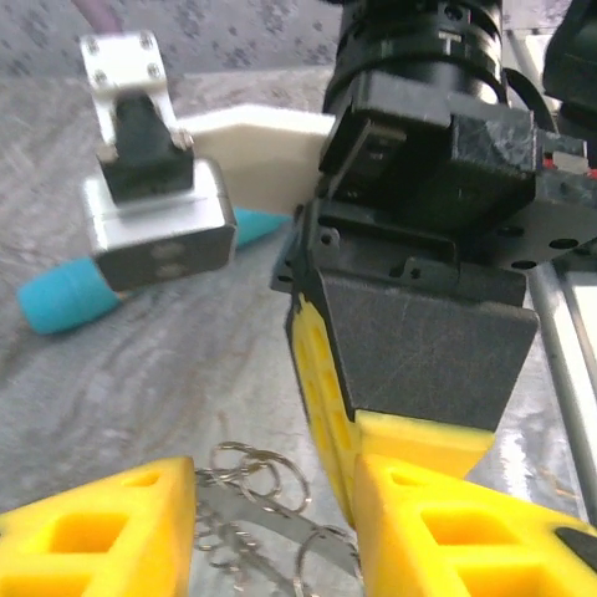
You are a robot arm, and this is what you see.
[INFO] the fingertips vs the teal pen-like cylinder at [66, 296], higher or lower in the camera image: lower
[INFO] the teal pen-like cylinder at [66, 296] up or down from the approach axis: down
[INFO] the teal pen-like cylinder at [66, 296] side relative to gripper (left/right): left
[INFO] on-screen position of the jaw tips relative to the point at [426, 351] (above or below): below
